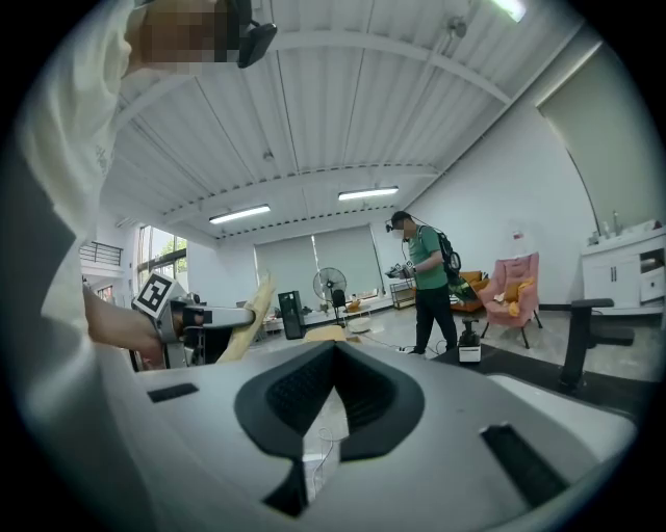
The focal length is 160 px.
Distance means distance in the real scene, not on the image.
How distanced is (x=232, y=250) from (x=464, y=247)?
239.55 inches

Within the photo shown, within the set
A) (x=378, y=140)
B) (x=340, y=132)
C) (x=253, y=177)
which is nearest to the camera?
(x=340, y=132)

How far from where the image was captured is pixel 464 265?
2.713 metres

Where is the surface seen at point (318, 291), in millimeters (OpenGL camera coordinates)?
(-384, -882, -4270)

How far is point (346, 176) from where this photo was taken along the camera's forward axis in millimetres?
2547

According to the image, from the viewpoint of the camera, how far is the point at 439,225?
3.247 meters

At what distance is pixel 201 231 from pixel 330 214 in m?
3.694

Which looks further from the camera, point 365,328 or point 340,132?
point 365,328

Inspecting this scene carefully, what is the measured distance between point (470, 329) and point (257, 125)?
2463 mm

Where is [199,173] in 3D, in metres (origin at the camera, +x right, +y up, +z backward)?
(-2.008, 1.312, -1.726)

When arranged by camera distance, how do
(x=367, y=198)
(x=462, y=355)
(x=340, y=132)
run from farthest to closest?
(x=367, y=198), (x=340, y=132), (x=462, y=355)

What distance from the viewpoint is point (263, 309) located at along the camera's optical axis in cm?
24.7

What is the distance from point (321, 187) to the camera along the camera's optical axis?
3.056 m

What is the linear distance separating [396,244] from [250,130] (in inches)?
179.16

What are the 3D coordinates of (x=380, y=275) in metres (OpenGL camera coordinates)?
(1.454, -0.489, -4.618)

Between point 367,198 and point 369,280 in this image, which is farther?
point 369,280

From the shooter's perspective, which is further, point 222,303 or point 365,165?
point 222,303

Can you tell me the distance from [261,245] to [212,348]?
15.663ft

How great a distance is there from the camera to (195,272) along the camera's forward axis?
4.180 meters

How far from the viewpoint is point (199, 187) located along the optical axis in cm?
200.6

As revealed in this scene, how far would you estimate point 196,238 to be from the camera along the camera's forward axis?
331.1 cm

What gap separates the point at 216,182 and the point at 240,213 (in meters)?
0.714

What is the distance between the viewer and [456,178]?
2.442 meters
